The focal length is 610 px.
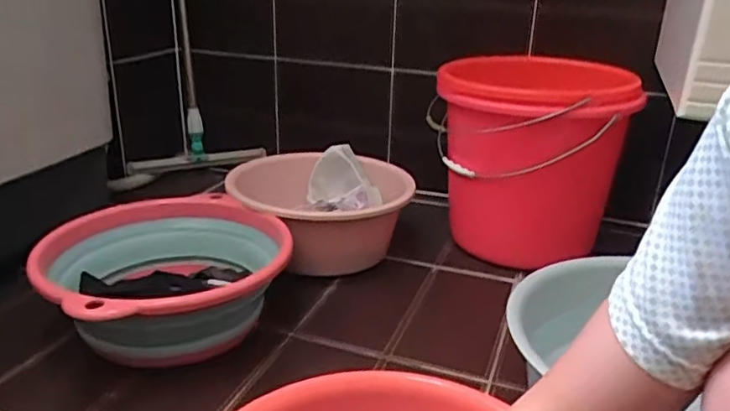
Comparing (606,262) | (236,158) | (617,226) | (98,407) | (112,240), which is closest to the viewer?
(98,407)

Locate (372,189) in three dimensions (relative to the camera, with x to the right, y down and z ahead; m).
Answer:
(0.016, -0.032, 1.198)

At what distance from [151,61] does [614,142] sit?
1.05 m

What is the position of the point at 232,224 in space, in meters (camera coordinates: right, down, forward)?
(-0.230, 0.033, 1.061)

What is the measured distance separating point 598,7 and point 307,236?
0.80m

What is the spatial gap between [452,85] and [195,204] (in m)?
0.48

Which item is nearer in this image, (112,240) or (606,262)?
(606,262)

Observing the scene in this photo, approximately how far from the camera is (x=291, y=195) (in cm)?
126.0

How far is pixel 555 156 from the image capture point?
1.00 m

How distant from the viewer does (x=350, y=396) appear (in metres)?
0.63

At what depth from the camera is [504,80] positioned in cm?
112.9

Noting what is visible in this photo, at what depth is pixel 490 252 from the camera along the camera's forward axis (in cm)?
110.9

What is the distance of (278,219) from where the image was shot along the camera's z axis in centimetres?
97.7

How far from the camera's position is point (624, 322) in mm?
305

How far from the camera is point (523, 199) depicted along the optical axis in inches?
40.31

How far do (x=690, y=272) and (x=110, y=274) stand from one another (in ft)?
2.96

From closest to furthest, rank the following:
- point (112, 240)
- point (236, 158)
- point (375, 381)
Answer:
point (375, 381)
point (112, 240)
point (236, 158)

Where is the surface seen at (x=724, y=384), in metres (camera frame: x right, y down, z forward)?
(0.161, 0.080, 0.274)

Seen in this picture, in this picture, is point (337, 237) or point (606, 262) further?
point (337, 237)

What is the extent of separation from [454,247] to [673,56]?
490mm

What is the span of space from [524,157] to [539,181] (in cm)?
5.1

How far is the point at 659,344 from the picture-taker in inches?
11.39

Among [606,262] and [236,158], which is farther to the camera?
[236,158]
